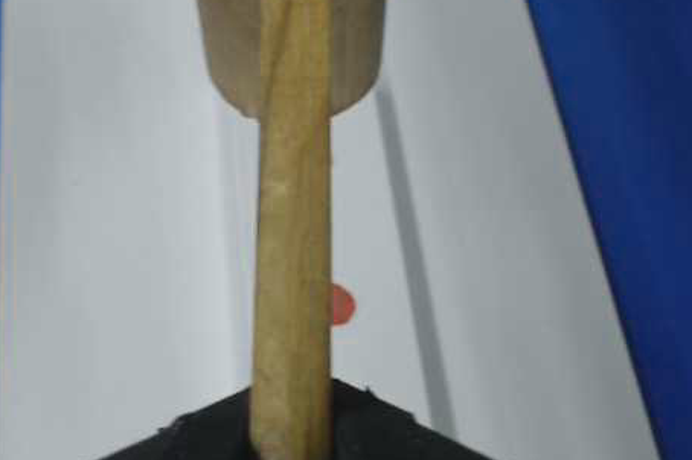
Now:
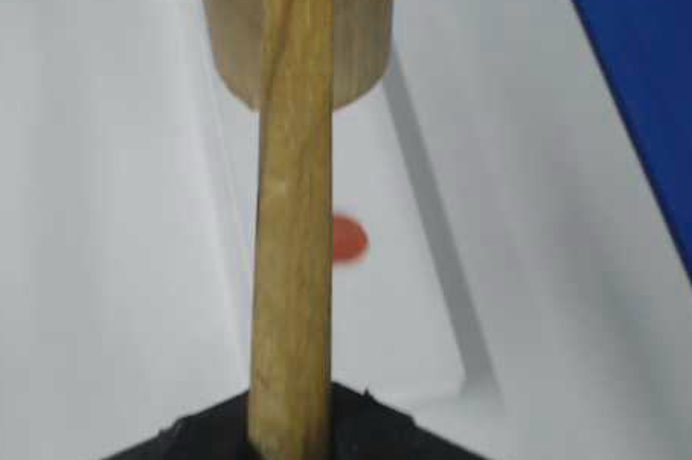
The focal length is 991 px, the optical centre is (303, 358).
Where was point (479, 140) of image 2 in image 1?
[498, 366]
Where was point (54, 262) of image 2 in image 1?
[73, 449]
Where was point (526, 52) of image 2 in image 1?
[551, 280]
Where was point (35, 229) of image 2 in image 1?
[59, 412]
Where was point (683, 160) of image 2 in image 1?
[691, 407]
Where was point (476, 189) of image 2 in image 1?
[492, 417]
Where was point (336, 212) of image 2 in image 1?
hidden
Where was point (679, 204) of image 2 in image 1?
[684, 452]
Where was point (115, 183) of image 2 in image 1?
[141, 372]
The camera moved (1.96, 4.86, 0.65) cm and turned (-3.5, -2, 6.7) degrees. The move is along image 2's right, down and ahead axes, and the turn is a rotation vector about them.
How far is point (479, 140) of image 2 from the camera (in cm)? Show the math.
Same point in image 1: (498, 366)
Lens distortion: small
Without the rotation = (498, 366) rotated by (3.5, 2, -6.7) degrees = (531, 280)
Parallax in y = 280 - 140 = 140 px
Pixels from centre = 280 - 358 = -78 px
Depth = (focal length · move down - pixels from centre · move ahead) / parallax = (991 · 4.86 - (-78) · 0.65) / 140 = (4816.26 - (-50.7)) / 140 = 4866.96 / 140 = 34.8 cm
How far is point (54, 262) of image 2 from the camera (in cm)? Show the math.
Same point in image 1: (73, 449)
Lens distortion: small
Without the rotation = (73, 449) rotated by (3.5, 2, -6.7) degrees = (119, 412)
Parallax in y = 412 - 262 = 150 px
Pixels from centre = 412 - 358 = 54 px
Depth = (focal length · move down - pixels from centre · move ahead) / parallax = (991 · 4.86 - 54 · 0.65) / 150 = (4816.26 - 35.1) / 150 = 4781.16 / 150 = 31.9 cm
